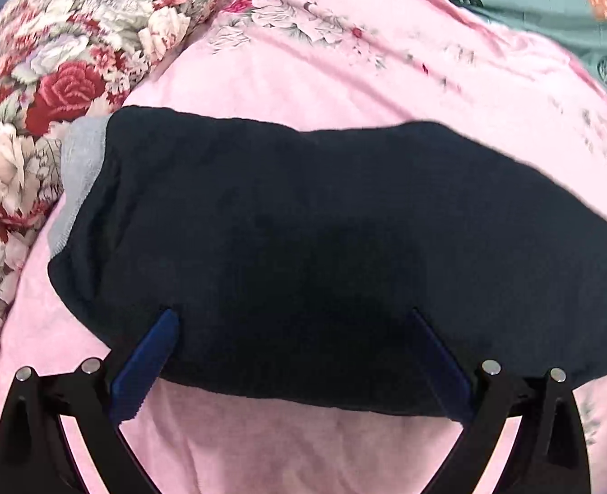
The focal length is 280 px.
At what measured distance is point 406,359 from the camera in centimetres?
11.5

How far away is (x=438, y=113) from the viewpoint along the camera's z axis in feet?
0.68

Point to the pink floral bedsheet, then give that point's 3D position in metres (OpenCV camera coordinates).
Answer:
[334, 69], at (0.032, -0.169, 0.227)

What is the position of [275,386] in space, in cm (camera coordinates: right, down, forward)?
(-1.2, 6.3, 11.4)

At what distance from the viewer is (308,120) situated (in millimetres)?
197

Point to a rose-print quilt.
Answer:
(18,123)

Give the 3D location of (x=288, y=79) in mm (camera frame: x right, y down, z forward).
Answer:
(-12, -151, 219)

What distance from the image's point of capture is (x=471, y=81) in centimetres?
23.2

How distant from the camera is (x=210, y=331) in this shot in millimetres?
116

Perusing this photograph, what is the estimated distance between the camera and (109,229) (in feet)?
0.40

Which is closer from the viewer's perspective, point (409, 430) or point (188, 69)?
point (409, 430)

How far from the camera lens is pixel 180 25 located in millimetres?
223

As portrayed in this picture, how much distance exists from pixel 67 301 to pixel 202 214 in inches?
3.55

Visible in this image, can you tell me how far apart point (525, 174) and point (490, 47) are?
0.31 m

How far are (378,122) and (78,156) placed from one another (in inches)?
8.49

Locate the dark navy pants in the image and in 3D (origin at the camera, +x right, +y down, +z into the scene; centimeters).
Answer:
(312, 235), at (0.4, -0.6, 13.4)

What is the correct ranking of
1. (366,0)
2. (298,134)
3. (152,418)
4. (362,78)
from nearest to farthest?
(152,418)
(298,134)
(362,78)
(366,0)

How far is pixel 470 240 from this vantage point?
13.5 centimetres

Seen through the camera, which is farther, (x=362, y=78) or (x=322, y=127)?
(x=362, y=78)

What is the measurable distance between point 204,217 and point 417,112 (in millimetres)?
194
